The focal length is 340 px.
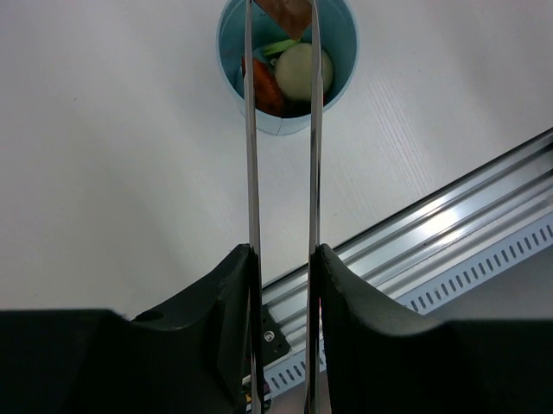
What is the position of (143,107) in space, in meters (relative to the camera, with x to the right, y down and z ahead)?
(-0.160, -0.117, 0.390)

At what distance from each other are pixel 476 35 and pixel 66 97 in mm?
485

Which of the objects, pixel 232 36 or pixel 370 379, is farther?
pixel 232 36

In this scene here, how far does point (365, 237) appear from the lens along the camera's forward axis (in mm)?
423

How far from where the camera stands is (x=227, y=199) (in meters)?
0.409

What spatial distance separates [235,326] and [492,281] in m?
0.449

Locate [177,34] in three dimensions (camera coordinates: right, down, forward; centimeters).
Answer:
(-11.8, -19.8, 38.2)

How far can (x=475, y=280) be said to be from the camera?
43.7 centimetres

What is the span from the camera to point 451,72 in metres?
0.400

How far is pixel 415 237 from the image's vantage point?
1.397 ft

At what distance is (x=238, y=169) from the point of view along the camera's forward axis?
0.405 metres

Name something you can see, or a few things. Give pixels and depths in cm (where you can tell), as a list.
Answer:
- light blue lunch box (259, 116)
- metal rail (449, 233): 42.7 cm

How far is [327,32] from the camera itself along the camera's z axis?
298 millimetres

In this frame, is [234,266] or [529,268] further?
[529,268]

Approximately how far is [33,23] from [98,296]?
32.5cm

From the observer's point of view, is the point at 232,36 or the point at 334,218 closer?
the point at 232,36

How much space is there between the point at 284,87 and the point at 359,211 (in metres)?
0.177

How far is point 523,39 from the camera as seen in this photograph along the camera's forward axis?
0.398m
